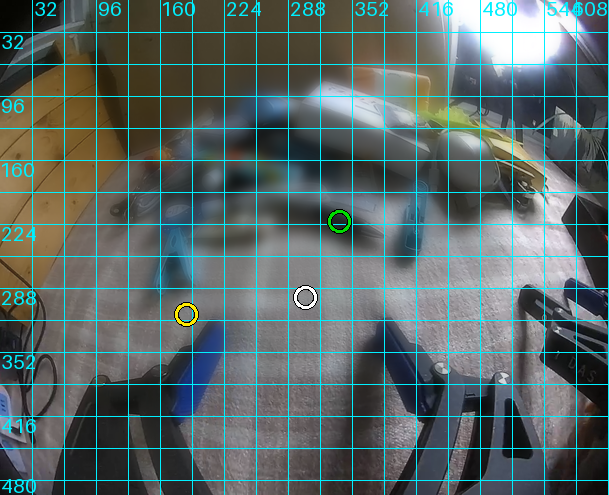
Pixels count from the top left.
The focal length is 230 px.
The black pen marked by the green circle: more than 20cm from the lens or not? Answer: no
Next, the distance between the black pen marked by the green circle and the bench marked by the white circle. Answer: Looks like 6cm.
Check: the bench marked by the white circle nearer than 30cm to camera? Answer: yes
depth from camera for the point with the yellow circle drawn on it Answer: Somewhere near 13cm.
